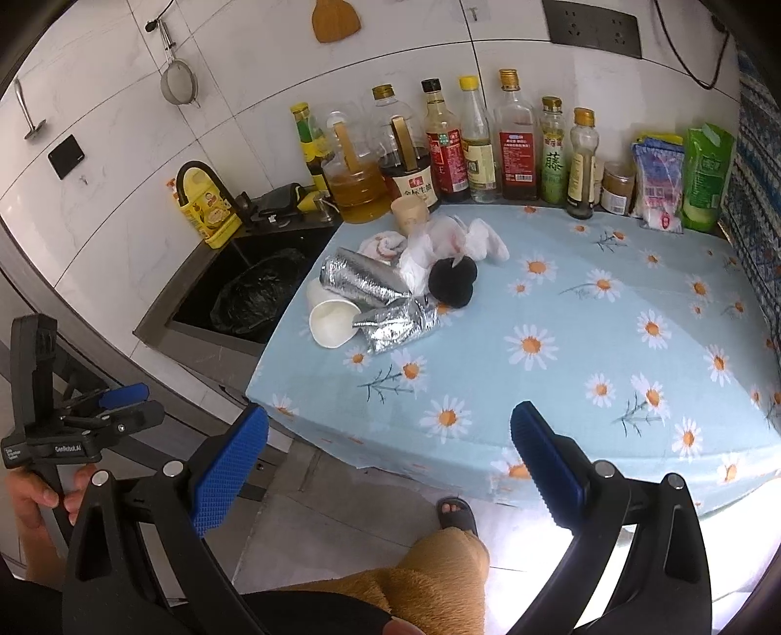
### Give me the width of the paper cup at [332, 329], please. Answer in m.
0.069 m

### Okay, the yellow detergent bottle at [210, 208] versus the paper cup at [332, 329]: which one's closer to the camera?
The paper cup

